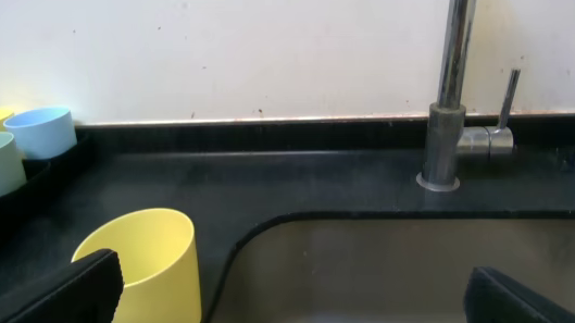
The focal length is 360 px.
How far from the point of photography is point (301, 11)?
0.450 metres

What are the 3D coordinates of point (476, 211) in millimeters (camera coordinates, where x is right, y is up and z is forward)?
(203, -54, 378)

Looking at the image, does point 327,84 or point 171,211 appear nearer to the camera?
point 171,211

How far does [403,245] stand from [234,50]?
1.072 ft

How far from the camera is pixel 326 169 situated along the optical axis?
0.480m

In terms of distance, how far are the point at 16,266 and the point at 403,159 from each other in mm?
459

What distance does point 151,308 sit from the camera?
0.726ft

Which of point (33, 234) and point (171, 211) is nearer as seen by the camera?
point (171, 211)

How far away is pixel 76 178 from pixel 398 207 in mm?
432

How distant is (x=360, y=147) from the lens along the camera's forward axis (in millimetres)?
509

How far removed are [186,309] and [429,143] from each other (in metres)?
0.305

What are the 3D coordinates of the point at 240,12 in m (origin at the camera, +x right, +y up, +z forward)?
(-0.060, 0.193, 0.456)

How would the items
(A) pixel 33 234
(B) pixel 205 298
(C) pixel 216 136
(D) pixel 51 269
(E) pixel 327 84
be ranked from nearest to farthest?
(B) pixel 205 298 → (D) pixel 51 269 → (A) pixel 33 234 → (E) pixel 327 84 → (C) pixel 216 136

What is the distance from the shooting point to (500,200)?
0.391 meters

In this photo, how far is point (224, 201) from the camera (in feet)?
1.413

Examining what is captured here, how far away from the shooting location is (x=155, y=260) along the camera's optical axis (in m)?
0.278

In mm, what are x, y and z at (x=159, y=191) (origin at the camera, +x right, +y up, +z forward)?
(-165, -39, 463)

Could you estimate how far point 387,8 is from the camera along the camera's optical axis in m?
0.440

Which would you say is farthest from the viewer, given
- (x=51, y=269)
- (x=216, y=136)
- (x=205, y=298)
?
(x=216, y=136)

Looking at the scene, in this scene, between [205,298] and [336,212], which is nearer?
[205,298]

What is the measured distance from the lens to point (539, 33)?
0.446 m

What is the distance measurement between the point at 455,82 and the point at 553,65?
206mm

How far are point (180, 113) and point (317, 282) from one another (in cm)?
30.4
